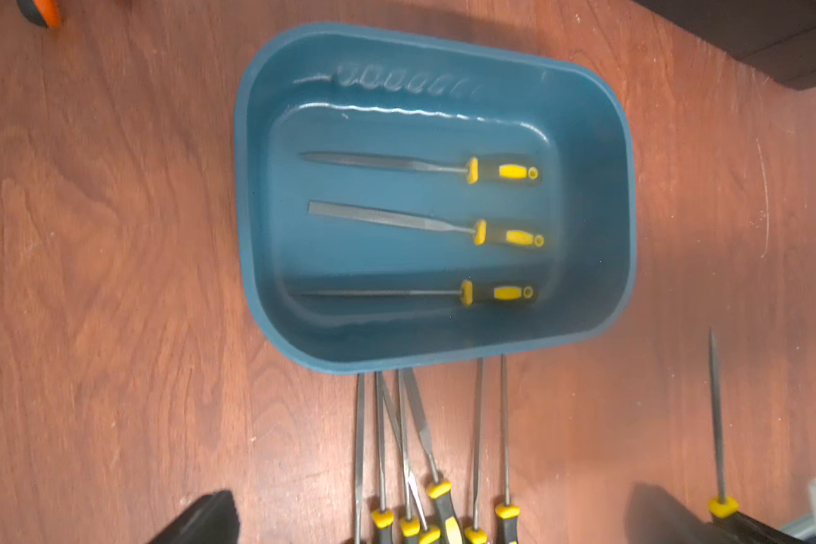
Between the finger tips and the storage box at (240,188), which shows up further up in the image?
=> the storage box at (240,188)
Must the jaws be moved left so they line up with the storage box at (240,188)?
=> yes
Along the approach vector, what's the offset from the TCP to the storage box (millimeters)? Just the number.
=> 129
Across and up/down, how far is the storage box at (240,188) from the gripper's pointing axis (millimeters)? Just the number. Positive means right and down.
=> (-92, -26)
